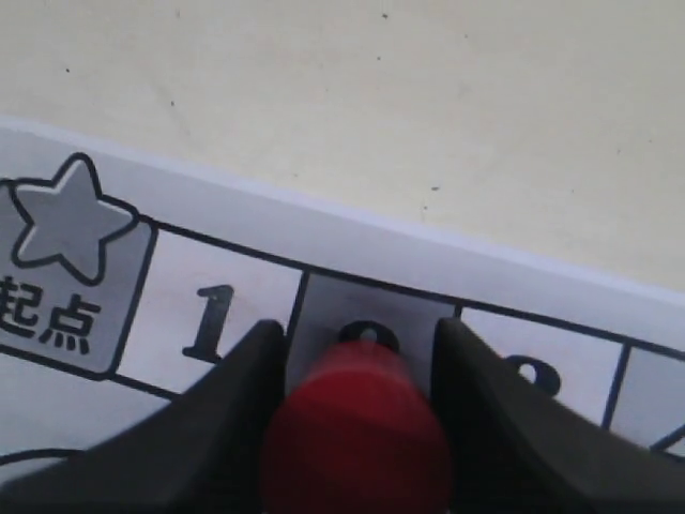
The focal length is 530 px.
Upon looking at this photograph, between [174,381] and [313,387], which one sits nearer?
[313,387]

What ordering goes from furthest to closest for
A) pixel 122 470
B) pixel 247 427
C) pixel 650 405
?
pixel 650 405, pixel 247 427, pixel 122 470

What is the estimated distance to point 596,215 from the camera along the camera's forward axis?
154 millimetres

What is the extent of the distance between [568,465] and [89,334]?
14.0 cm

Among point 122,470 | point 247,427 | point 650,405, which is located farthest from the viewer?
point 650,405

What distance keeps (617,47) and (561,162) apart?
39 millimetres

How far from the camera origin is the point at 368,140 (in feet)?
0.525

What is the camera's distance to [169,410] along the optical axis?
0.078 meters

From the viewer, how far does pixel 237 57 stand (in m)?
0.165

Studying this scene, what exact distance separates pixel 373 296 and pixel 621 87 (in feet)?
0.315

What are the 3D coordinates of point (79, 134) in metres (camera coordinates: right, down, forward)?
(-0.081, -0.031, 0.165)

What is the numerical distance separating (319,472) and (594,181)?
11.5 centimetres

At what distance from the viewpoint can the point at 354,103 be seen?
0.161 metres

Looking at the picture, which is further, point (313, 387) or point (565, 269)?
point (565, 269)

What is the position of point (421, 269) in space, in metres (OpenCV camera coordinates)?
(0.024, 0.010, 0.156)

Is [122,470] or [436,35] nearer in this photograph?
[122,470]

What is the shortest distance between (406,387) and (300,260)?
68 mm

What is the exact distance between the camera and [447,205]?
0.157 meters

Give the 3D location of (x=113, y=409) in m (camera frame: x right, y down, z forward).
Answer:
(-0.067, 0.051, 0.156)

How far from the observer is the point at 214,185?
0.529ft

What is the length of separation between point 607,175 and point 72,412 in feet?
0.563

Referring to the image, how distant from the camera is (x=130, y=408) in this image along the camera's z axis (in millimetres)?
156

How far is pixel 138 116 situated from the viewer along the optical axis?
0.540 ft
